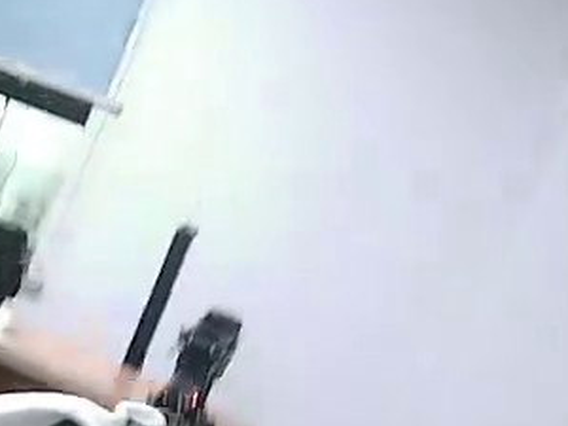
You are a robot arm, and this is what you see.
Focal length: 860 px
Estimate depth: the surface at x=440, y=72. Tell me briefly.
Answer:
Maybe 214 cm.
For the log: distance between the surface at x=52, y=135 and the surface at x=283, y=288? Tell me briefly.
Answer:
Best guess: 72 cm.
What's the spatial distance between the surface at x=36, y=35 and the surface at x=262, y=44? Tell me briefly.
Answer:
Best guess: 57 cm.
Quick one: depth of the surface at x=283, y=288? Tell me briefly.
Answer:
Its depth is about 212 cm.
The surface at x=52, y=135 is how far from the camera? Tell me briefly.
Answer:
I'd say 219 cm.
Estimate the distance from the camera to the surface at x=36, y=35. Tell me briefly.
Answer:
That's 216 cm.
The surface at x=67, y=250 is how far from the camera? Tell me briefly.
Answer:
I'd say 214 cm.
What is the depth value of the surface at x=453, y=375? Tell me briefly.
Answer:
Roughly 205 cm from the viewpoint.
